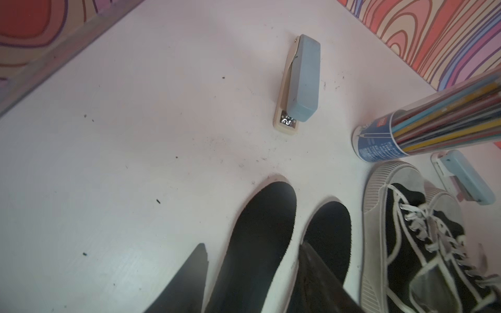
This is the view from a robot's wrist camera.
Input: you're the gripper. is the insole @ (261, 234) less than 300 millimetres from your fingertips? (Y/N)
Output: Y
Input: Find the left/right offset of the shoe @ (404, 270) relative to the tips of the gripper. Report lengths in mm. Number only. Use signs: + is right.
Output: +198
Input: The shoe @ (404, 270) — how far ahead of the fingertips along the approach axis? Report lengths in mm. Number only.
Output: 76
Input: Work out whether, in its camera frame, the gripper shifts up or down to point straight at the shoe @ (404, 270).
Output: down
